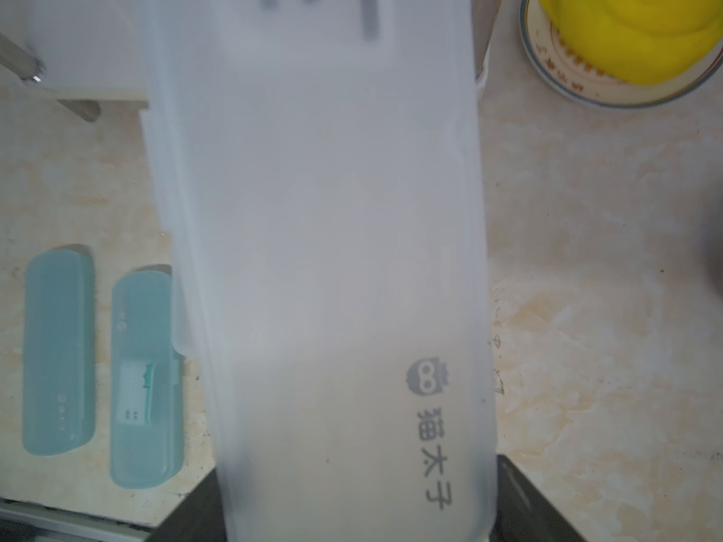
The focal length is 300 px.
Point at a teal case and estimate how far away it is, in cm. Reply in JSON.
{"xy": [147, 362], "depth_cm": 32.9}
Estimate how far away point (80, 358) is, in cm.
34.3
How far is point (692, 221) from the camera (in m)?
0.29
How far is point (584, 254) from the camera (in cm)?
30.1
